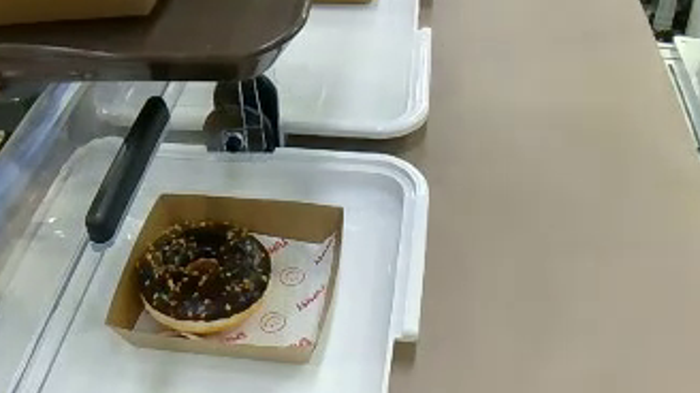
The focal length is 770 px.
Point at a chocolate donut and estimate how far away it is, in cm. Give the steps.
Position in the image: (205, 270)
Edge pixels: (139, 278), (269, 278)
Apparent span = 269 - 139 = 130 px
True span: about 9.3 cm
Depth = focal length * true span / apparent span = 770 * 9.3 / 130 = 55.1 cm
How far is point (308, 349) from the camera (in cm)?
49.7
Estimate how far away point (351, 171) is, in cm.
62.7
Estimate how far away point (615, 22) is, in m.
0.892
